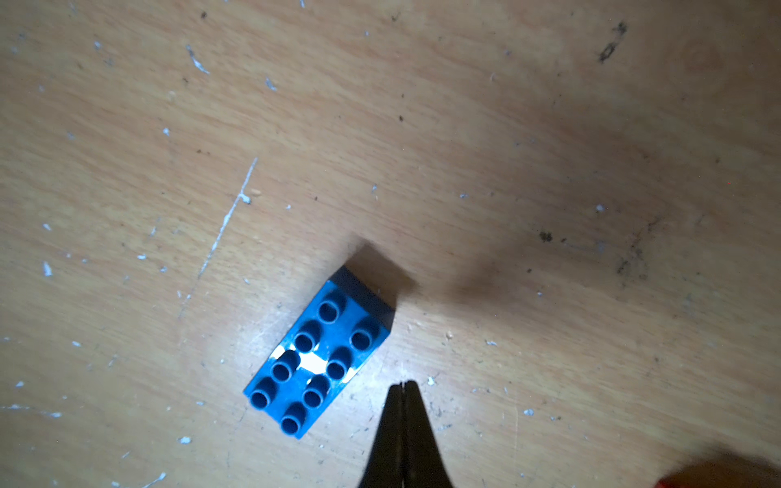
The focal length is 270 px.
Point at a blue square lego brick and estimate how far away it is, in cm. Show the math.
Position in the image: (340, 329)
Endpoints: (268, 413), (371, 292)
Size in the image = √((371 − 268)² + (413 − 292)²) = 159 px
True size ≈ 6.3 cm
Depth = focal length × true size / size in the image = 270 × 6.3 / 159 = 10.7 cm
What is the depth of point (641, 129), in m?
0.102
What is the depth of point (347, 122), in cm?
11.0
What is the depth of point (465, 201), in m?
0.111
